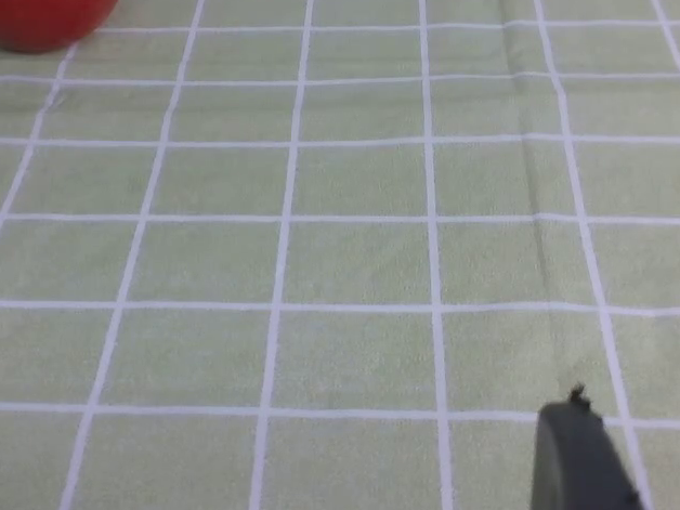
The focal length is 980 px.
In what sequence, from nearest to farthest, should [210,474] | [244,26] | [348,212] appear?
[210,474], [348,212], [244,26]

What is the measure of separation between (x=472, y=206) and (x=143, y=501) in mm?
140

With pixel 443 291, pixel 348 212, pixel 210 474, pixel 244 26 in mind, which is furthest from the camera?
pixel 244 26

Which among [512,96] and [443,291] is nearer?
[443,291]

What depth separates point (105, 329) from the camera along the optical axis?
287 millimetres

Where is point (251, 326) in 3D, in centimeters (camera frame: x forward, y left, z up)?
(28.6, 2.6, -2.1)

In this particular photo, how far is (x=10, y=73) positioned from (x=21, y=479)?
0.622ft

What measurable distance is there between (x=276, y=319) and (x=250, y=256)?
2.8cm

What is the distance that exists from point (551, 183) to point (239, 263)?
10.5 cm

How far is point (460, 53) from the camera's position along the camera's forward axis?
0.38 metres

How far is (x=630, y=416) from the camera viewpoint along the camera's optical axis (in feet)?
0.85

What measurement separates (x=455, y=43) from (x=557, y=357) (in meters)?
0.15

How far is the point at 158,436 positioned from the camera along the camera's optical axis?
0.26 meters

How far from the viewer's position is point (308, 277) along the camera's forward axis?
11.74 inches

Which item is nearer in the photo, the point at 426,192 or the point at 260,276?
the point at 260,276

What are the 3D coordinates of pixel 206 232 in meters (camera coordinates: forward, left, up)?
(0.314, 0.043, 0.007)

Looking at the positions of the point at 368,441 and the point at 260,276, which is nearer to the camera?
the point at 368,441

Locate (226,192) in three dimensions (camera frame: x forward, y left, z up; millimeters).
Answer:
(327, 38, 21)

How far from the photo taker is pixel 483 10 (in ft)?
1.31

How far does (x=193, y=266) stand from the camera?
0.30 meters

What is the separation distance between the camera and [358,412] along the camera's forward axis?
0.26m

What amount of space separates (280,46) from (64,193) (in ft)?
0.36

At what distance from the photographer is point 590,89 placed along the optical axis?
0.36m
